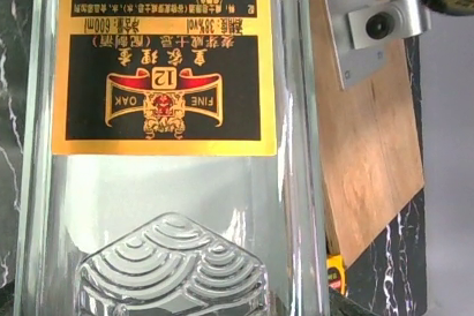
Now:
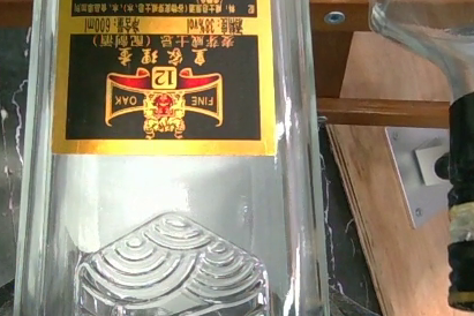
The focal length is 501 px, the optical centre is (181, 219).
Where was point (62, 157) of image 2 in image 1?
moved
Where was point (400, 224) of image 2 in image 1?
[331, 83]
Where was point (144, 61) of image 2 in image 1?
moved
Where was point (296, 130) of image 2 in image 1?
moved
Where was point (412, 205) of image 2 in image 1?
[342, 68]
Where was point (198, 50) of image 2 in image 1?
moved
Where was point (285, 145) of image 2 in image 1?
moved
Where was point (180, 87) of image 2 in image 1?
moved
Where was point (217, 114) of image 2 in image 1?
moved
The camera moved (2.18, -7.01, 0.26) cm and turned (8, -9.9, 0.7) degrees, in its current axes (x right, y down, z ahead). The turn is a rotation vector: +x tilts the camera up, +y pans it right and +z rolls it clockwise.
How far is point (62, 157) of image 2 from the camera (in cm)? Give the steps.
Match in image 1: it moved, so can't triangulate
Estimated depth ≈ 10.3 cm
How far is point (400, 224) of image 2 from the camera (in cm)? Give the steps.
Match in image 1: (331, 83)
Lens distortion: small
With the camera's turn undone = (331, 83) rotated by (-8, 9.9, -0.7) degrees = (424, 147)
Shift in y = 147 − 224 = -77 px
Pixels from centre = 147 − 219 = -72 px
Depth = (focal length × move down − pixels from centre × move ahead) ÷ shift = (501 × (-7.01) − (-72) × 0.26) ÷ (-77) = (-3512.01 − (-18.72)) ÷ (-77) = -3493.29 ÷ (-77) = 45.4 cm
